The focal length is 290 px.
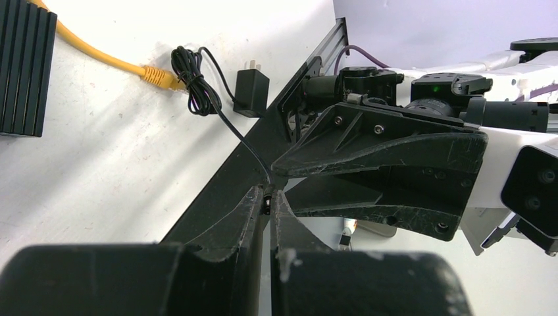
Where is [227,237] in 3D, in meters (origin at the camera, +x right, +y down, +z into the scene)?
(-0.014, 0.022, 0.082)

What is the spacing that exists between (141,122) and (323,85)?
31.1cm

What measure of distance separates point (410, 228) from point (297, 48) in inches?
14.68

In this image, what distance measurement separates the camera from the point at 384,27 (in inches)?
26.15

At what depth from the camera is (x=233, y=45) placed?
32.2cm

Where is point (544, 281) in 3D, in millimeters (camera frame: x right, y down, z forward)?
(1402, 628, 1481)

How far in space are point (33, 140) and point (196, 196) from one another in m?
0.14

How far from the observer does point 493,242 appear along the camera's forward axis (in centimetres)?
56.4

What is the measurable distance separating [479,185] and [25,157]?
277 mm

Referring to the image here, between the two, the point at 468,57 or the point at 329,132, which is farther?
the point at 468,57

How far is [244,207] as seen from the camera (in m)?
0.11

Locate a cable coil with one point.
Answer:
(194, 85)

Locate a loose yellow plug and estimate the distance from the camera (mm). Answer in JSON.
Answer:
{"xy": [154, 76], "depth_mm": 224}

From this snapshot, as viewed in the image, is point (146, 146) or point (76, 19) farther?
point (146, 146)

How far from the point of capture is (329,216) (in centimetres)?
18.2

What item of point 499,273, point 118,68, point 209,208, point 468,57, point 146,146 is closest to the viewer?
point 118,68

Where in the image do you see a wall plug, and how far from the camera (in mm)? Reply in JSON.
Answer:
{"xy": [250, 92], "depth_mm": 318}

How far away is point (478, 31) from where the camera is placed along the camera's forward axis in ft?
1.95

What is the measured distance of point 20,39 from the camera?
134 mm

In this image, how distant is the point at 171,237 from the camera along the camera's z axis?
0.26 meters
